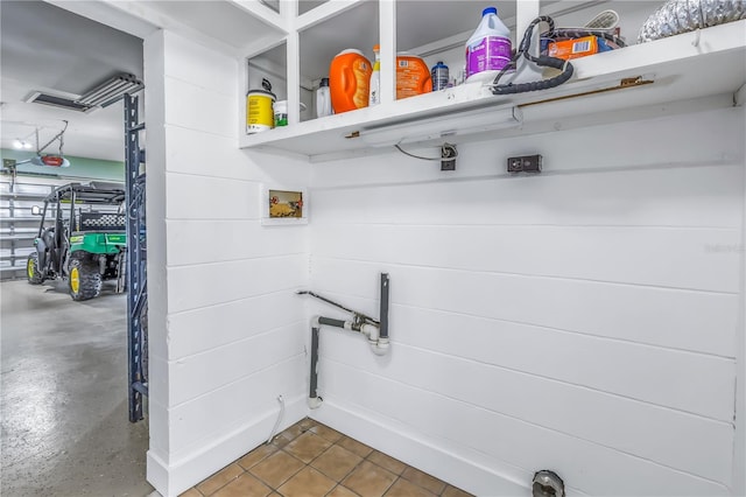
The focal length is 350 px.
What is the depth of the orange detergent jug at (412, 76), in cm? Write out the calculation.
Edge pixels: (408, 54), (408, 97)
Actual size ~ 17.2 cm
Size in pixels = 97 - 54 = 43 px
Distance = focal length * actual size / size in pixels = 350 * 17.2 / 43 = 140.0 cm
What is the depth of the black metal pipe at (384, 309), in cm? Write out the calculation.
Edge pixels: (384, 272), (383, 338)
Actual size ~ 35.3 cm
Size in pixels = sqrt((384 - 383)**2 + (338 - 272)**2) = 66 px
Distance = focal length * actual size / size in pixels = 350 * 35.3 / 66 = 187.2 cm
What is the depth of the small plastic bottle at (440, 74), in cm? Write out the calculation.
Edge pixels: (439, 61), (441, 90)
Actual size ~ 11.6 cm
Size in pixels = sqrt((441 - 439)**2 + (90 - 61)**2) = 29 px
Distance = focal length * actual size / size in pixels = 350 * 11.6 / 29 = 140.0 cm
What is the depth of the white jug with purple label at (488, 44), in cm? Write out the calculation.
Edge pixels: (490, 6), (490, 80)
Actual size ~ 22.9 cm
Size in pixels = 80 - 6 = 74 px
Distance = focal length * actual size / size in pixels = 350 * 22.9 / 74 = 108.3 cm
